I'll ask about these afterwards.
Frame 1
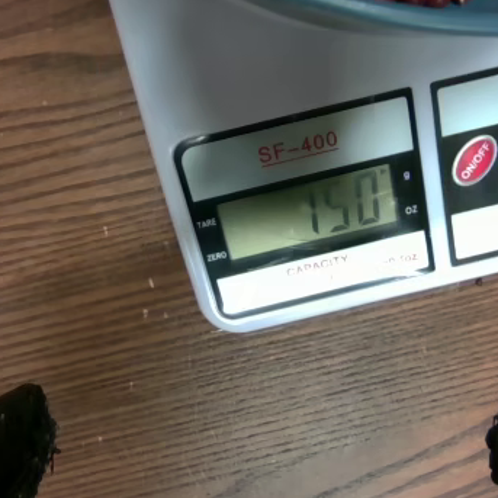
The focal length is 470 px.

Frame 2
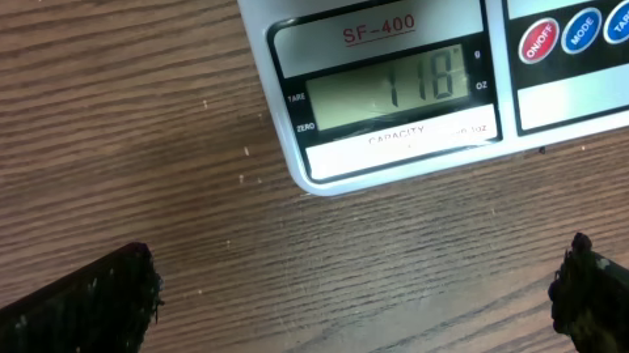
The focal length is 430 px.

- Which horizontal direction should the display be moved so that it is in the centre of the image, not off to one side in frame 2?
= left
